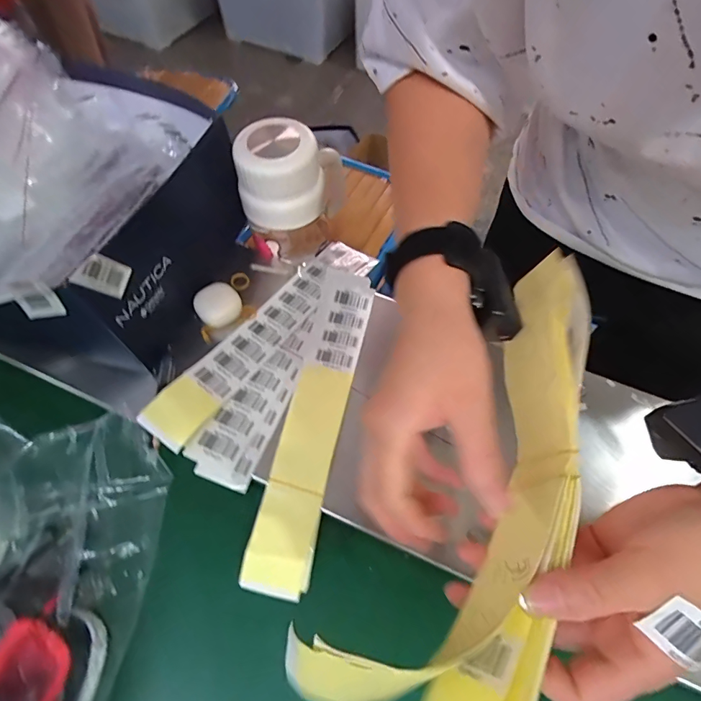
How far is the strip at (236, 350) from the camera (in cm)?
43.8
